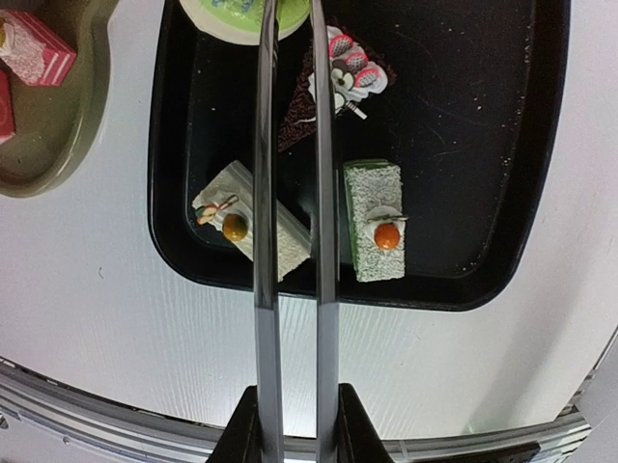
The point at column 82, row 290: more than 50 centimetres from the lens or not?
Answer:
no
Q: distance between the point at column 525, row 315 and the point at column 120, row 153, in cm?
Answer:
34.1 centimetres
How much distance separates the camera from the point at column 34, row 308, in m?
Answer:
0.239 metres
